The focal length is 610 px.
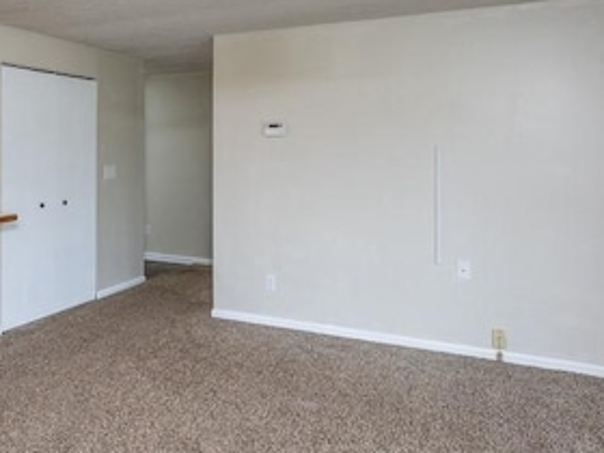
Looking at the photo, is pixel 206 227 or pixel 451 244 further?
pixel 206 227

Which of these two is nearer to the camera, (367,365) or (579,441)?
(579,441)

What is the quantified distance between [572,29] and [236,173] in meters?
2.38

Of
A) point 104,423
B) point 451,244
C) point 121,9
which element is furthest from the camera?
point 451,244

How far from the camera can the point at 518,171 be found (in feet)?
14.1

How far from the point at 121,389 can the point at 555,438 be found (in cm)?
212

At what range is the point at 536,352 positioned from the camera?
4425 millimetres

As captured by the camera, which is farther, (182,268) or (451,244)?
(182,268)

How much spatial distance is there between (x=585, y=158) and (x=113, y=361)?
313 centimetres

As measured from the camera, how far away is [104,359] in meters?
3.84

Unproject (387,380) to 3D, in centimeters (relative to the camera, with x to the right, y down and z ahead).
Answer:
(44, 87, 392)

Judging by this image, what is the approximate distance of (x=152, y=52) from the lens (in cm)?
542

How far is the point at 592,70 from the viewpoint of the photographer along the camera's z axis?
13.5ft

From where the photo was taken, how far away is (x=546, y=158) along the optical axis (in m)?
4.25

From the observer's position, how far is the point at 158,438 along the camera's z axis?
2.89 metres

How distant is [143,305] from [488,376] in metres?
2.62

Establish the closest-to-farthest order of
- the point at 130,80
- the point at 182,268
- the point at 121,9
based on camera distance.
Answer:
the point at 121,9 → the point at 130,80 → the point at 182,268

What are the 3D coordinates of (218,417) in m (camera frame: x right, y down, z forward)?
(-0.44, 0.95, 3.20)

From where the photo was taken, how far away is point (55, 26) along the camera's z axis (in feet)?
13.4

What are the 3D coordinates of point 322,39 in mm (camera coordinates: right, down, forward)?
(131, -1373, 4545)

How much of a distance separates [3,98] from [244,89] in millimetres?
1848

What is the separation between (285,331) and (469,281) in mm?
1298

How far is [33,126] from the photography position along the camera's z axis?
4.35m
